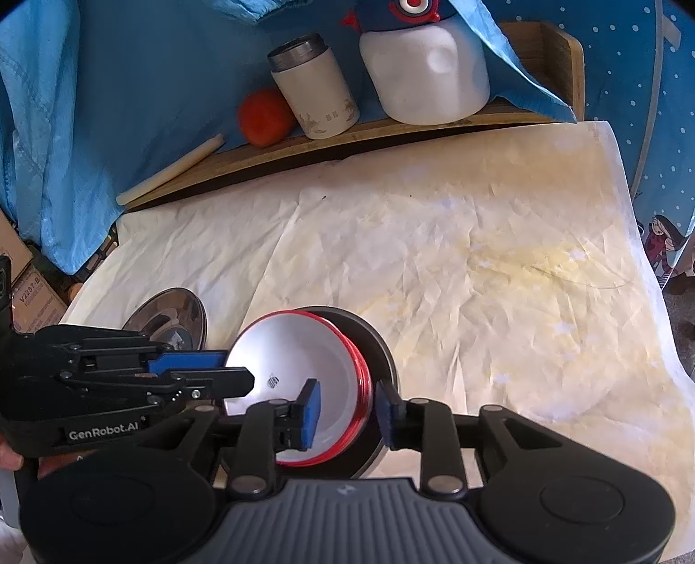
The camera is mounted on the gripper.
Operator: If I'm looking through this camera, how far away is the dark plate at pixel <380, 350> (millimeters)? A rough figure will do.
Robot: 178 mm
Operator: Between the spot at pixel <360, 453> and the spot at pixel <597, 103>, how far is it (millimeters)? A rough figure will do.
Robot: 467 mm
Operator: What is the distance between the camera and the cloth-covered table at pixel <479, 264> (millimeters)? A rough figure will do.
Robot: 260 mm
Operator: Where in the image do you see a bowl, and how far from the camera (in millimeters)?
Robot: <298, 354>, 178 mm
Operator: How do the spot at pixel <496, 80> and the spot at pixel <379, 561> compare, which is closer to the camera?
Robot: The spot at pixel <379, 561>
